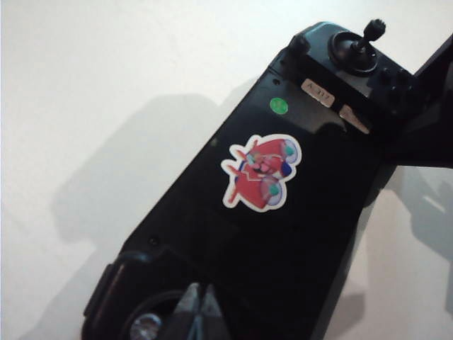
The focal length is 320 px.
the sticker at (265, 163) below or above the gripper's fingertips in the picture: Above.
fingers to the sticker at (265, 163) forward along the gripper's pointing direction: 7.4 cm.
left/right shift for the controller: Right: 1.9 cm.
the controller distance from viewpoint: 14.2 cm.
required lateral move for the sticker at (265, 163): Right.
